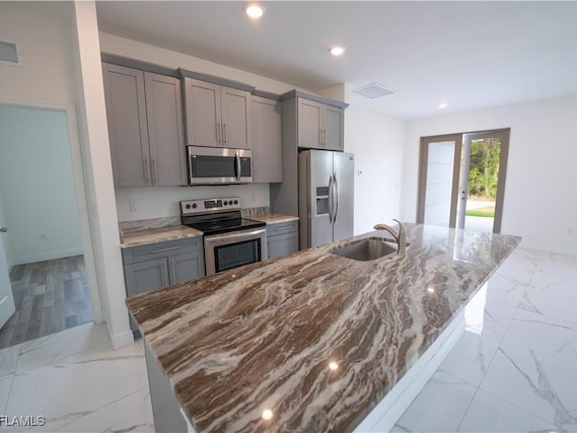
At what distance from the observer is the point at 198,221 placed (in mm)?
3113

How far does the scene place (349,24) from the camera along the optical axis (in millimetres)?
2261

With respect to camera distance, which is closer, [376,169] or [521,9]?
[521,9]

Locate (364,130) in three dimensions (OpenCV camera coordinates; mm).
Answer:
(1431, -1614, 5026)

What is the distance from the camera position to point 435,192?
5.97 m

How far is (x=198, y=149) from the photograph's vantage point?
2.76 m

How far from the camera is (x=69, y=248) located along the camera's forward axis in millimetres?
4993

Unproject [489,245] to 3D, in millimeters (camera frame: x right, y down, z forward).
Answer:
(1513, 220, 1984)

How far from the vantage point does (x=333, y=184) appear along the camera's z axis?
11.5ft

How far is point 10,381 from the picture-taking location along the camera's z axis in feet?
6.50

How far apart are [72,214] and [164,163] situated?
356cm

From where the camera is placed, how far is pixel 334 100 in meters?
3.54

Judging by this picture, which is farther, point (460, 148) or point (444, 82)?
point (460, 148)

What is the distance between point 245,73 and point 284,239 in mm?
2088

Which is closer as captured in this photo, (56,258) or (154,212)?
(154,212)

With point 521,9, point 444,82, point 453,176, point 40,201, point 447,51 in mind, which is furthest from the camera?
point 453,176

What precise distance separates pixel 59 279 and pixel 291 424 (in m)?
4.56

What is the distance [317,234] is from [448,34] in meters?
2.38

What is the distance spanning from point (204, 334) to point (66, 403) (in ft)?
5.26

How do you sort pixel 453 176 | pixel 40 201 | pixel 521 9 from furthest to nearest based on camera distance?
pixel 453 176 > pixel 40 201 > pixel 521 9

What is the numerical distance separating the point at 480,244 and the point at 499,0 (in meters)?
1.79

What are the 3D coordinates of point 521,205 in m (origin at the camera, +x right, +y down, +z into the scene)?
(4.17, -0.20, 4.68)

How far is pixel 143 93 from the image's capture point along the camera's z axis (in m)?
2.47
